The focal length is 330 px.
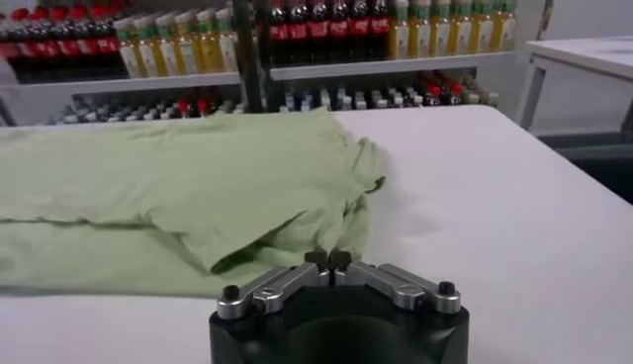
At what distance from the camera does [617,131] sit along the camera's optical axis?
81.45 inches

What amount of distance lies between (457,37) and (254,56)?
2.331ft

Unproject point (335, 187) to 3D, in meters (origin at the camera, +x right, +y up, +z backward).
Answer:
(0.015, -0.001, -0.319)

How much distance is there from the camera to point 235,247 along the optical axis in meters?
0.267

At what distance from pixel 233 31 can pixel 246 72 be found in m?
0.133

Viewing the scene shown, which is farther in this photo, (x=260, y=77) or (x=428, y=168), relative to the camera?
(x=260, y=77)

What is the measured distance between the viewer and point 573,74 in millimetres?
862

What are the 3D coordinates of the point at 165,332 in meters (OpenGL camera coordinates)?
(-0.098, -0.093, -0.206)

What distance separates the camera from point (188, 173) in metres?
0.381

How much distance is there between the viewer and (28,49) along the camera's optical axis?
3.825 feet

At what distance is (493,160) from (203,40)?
1116 millimetres

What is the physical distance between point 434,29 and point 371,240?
110.5 cm

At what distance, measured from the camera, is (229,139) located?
0.459 meters

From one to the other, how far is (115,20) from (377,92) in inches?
39.87

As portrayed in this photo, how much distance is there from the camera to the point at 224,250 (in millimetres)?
266

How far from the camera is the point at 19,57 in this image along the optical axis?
1.185 meters

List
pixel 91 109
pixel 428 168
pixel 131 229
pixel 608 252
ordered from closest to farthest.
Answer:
pixel 608 252 → pixel 131 229 → pixel 428 168 → pixel 91 109

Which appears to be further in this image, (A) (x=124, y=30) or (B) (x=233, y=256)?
(A) (x=124, y=30)

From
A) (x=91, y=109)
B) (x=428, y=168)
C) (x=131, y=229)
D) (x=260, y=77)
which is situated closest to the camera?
(x=131, y=229)

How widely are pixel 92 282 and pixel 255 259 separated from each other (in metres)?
0.122

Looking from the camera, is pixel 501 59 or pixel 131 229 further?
pixel 501 59

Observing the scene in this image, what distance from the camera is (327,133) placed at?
0.447 meters

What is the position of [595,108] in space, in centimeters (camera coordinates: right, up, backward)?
(168.3, 47.3, -198.3)
